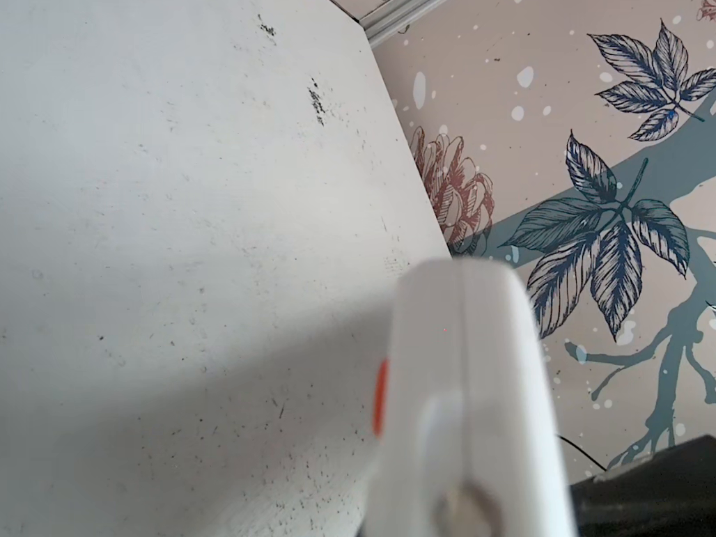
how far away is point (581, 162) from the camera in this shot
[A] 32.5 centimetres
[B] 48.7 centimetres
[C] 21.7 centimetres
[D] 72.9 centimetres
Answer: D
how far away is point (616, 333) from the camera in this shot
[A] 73.0 centimetres
[B] 37.9 centimetres
Answer: A
how far away is point (297, 501) from the camera in this shot
[A] 34.1 centimetres
[B] 16.4 centimetres
Answer: A
